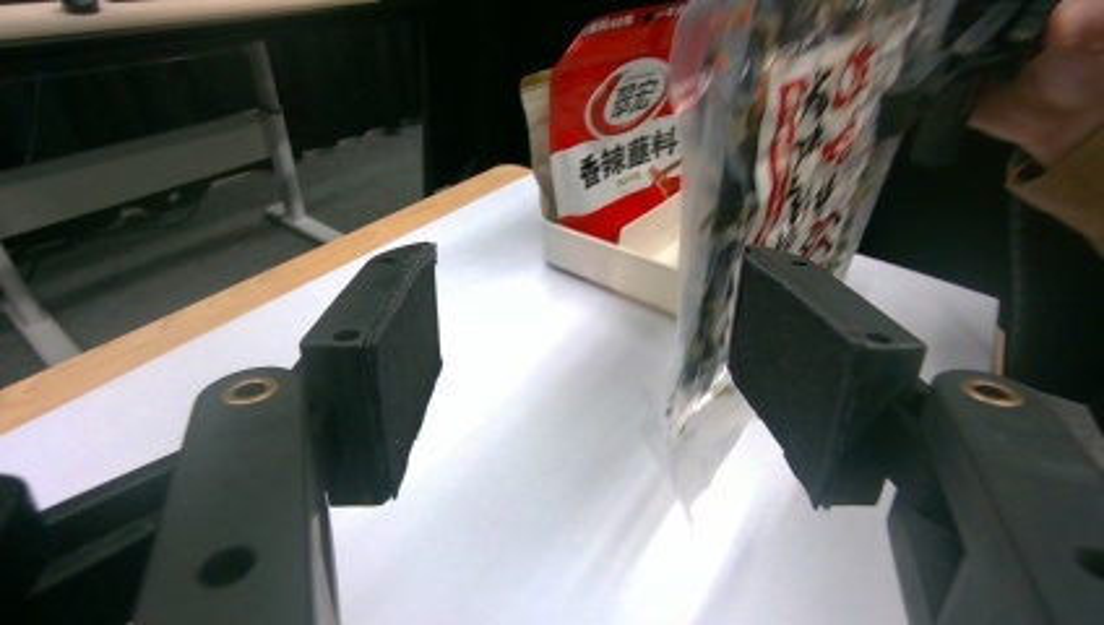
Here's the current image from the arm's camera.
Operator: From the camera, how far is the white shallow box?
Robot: About 45.8 centimetres.
